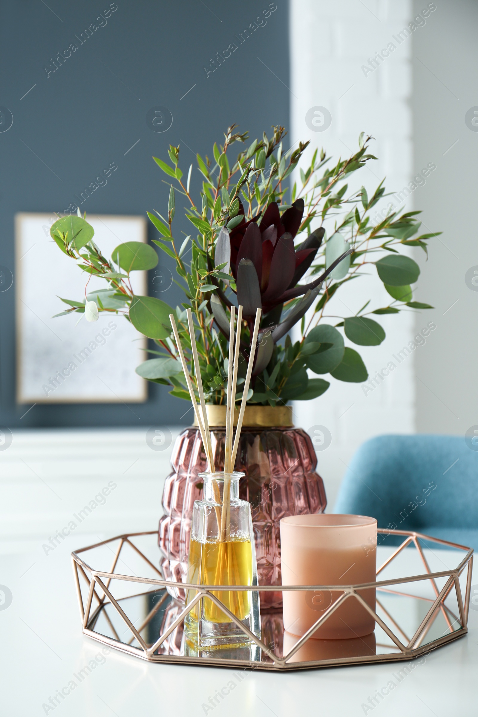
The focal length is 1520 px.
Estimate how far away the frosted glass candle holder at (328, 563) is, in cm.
120.0
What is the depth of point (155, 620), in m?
1.22
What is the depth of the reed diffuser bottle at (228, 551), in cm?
118.5
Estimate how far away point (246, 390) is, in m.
1.20
